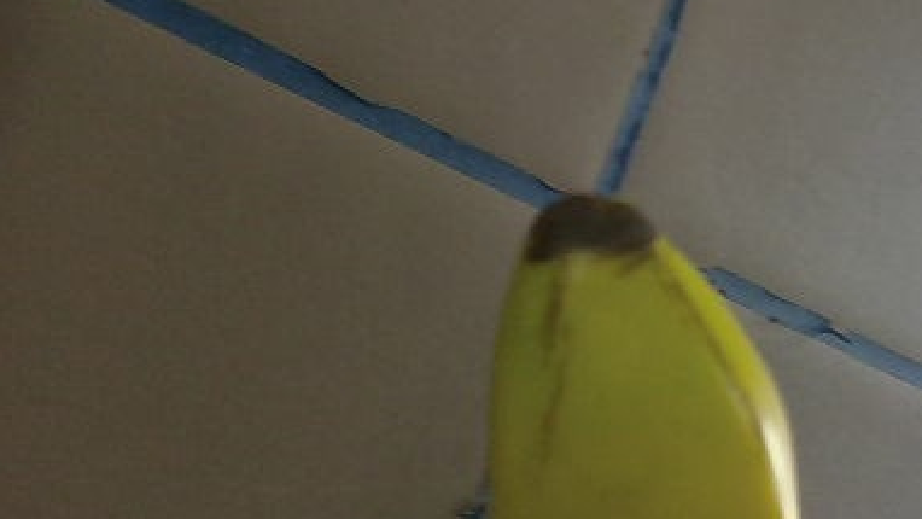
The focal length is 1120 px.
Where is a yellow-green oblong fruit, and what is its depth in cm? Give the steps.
Pixel: (645, 481)
Edge pixels: (491, 477), (789, 458)
Apparent size = √((789 - 491)² + (477 - 458)²) = 299 px
Physical size ≈ 4.4 cm
Depth = focal length · physical size / apparent size = 1120 · 4.4 / 299 = 16.5 cm
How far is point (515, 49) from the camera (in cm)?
38.3
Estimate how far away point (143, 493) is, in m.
0.335
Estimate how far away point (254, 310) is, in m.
0.347
